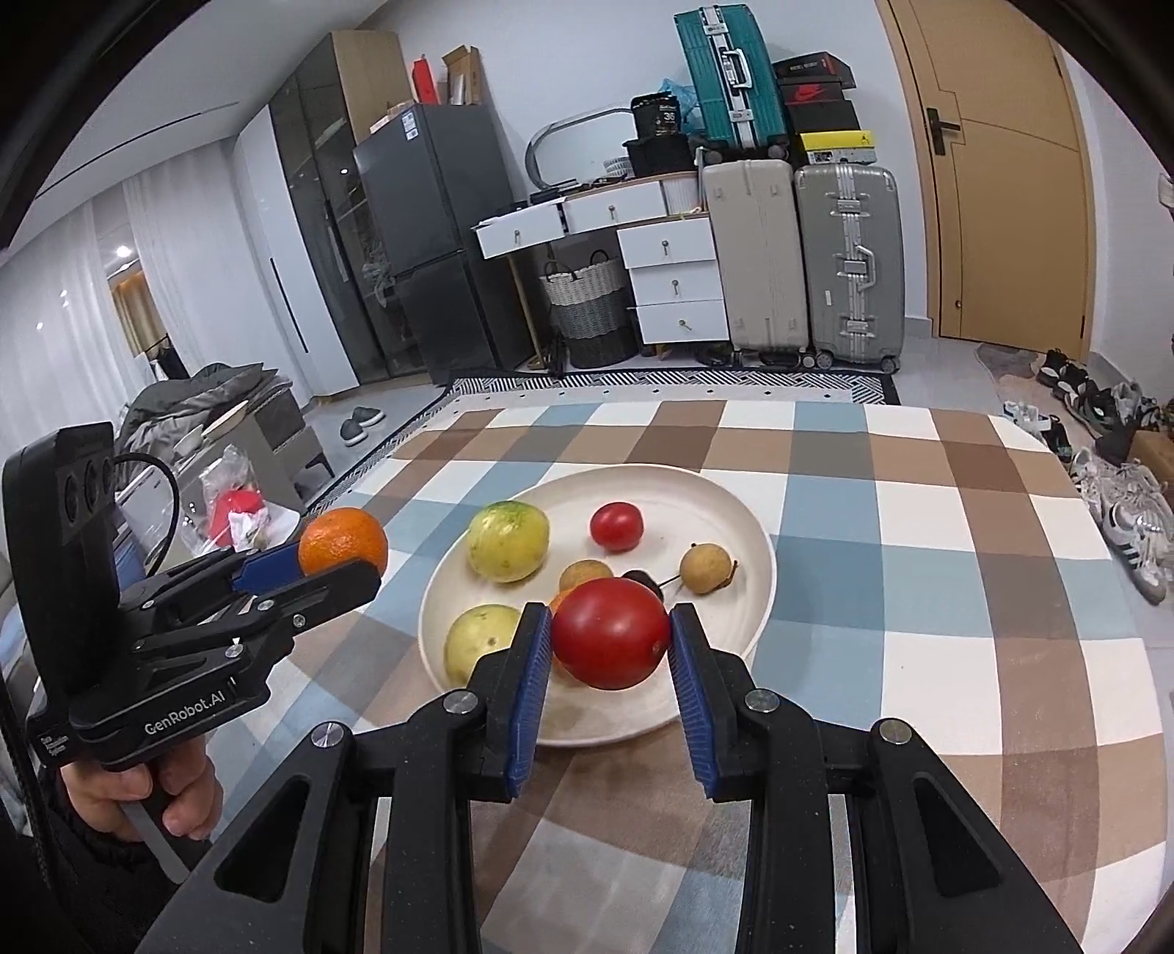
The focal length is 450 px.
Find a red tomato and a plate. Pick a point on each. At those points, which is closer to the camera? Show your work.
Red tomato: pixel (609, 630), depth ≈ 10.7 cm
Plate: pixel (687, 508), depth ≈ 28.2 cm
Compare the depths: 10.7 < 28.2
Closer to the camera: red tomato
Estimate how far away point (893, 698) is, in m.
0.161
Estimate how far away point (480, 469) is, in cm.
41.0
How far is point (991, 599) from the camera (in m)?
0.177
